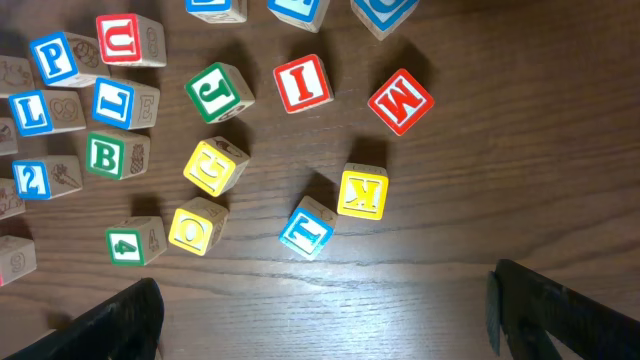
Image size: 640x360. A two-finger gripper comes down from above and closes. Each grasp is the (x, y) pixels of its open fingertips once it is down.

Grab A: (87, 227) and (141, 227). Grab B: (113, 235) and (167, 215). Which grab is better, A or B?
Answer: B

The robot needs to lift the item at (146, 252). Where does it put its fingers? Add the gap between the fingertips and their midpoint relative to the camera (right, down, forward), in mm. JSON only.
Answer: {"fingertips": [[140, 199], [146, 269]], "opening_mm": 63, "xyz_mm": [-146, 48, 271]}

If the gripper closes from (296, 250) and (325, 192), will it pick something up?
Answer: Yes

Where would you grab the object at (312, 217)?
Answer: [[282, 203], [339, 241]]

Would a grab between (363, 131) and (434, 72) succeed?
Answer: Yes

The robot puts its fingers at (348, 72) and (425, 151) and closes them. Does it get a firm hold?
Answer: Yes

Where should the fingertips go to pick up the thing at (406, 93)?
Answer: [[370, 74], [423, 130]]

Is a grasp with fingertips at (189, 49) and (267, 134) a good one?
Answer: Yes

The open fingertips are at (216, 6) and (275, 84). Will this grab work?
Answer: No

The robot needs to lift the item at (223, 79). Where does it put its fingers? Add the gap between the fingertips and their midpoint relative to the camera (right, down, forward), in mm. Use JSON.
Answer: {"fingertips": [[192, 114], [263, 70]], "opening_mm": 64, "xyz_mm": [-65, -62, 235]}

